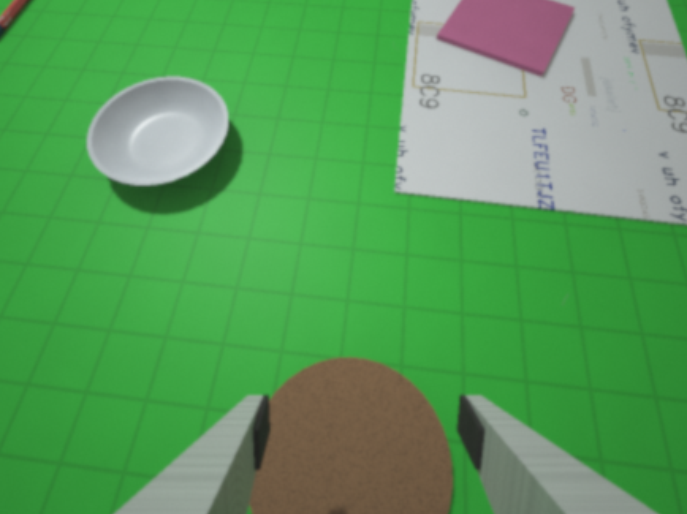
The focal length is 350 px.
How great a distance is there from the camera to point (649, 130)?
253mm

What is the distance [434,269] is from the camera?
0.214 metres

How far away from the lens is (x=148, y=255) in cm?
21.7

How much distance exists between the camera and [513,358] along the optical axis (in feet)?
0.635

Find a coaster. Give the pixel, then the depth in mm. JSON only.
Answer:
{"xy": [350, 456], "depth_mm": 171}

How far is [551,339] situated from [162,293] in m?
0.224

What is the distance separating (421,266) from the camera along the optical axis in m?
0.214

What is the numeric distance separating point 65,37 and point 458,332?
1.272 ft

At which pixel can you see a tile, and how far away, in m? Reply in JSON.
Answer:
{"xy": [507, 26], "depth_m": 0.291}

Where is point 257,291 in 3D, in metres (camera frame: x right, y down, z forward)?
(-0.050, 0.021, 0.208)

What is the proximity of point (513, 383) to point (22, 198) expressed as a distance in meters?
0.324

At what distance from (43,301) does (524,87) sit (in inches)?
13.98

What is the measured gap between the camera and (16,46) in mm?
291

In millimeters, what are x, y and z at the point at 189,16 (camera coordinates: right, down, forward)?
(-134, -208, 306)

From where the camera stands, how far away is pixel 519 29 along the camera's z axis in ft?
0.950

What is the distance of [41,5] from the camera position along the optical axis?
12.27 inches

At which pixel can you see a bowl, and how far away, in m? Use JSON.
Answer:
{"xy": [157, 130], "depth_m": 0.251}
